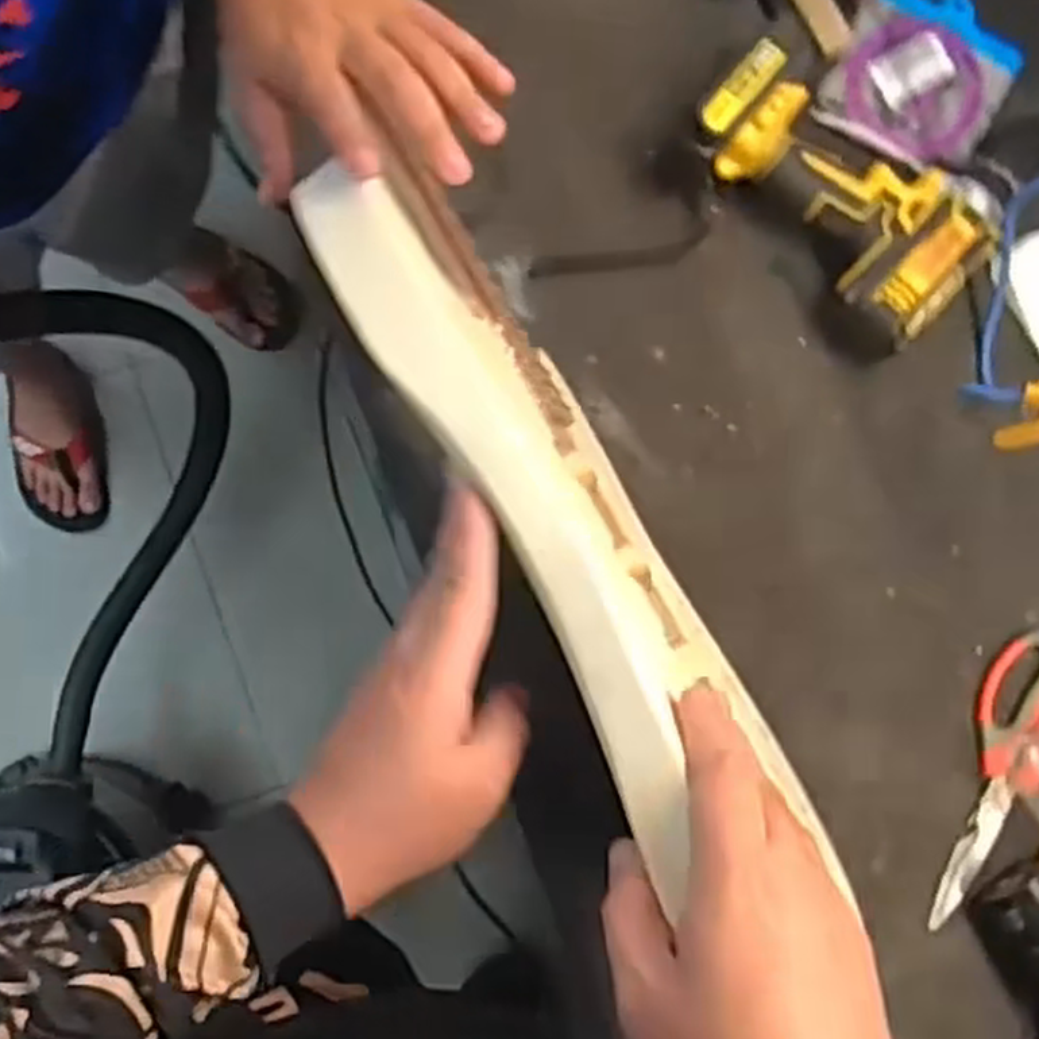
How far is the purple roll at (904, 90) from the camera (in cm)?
74.4
